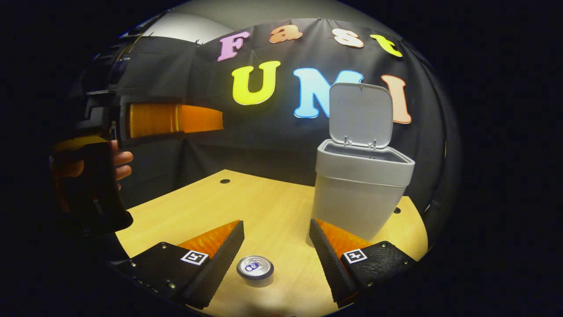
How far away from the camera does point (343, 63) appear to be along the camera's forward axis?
0.46 m

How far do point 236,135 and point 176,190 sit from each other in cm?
46.4

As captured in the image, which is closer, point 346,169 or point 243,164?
point 346,169

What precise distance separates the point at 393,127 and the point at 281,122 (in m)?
0.56

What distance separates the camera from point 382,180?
0.603 ft

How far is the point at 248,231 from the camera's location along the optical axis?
1.178 ft

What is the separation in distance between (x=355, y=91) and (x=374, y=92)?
5.9 cm

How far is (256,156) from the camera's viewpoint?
2.401 feet

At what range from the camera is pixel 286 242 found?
32.2 cm

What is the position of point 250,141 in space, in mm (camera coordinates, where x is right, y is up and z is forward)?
(-153, 124, 716)

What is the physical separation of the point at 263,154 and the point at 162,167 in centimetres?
80.8

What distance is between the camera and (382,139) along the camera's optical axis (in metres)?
0.32

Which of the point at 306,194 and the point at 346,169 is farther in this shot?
the point at 306,194

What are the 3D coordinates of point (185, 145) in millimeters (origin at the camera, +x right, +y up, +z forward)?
(-631, 122, 782)

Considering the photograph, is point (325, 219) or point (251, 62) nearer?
point (325, 219)

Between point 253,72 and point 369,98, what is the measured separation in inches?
23.70

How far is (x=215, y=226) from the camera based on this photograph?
1.185 feet

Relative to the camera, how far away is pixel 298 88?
571mm

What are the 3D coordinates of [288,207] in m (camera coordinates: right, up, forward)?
(0.034, -0.186, 0.484)

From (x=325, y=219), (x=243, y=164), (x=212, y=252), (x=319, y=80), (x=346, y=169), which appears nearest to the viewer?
(x=212, y=252)

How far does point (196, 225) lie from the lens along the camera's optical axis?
0.35 meters

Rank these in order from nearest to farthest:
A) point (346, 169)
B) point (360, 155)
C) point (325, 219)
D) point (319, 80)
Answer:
point (346, 169), point (325, 219), point (360, 155), point (319, 80)

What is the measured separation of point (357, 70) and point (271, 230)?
2.755 feet
